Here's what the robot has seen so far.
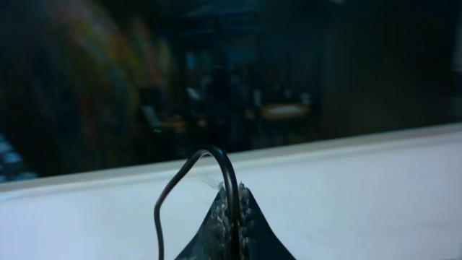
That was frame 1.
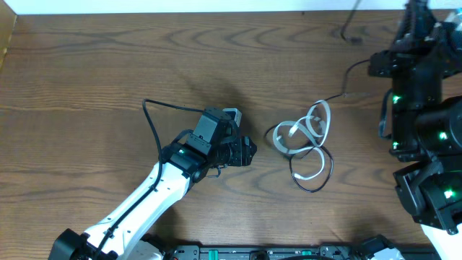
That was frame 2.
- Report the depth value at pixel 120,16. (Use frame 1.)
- The depth is 517 millimetres.
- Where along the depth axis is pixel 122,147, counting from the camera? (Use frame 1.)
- Maybe 593 millimetres.
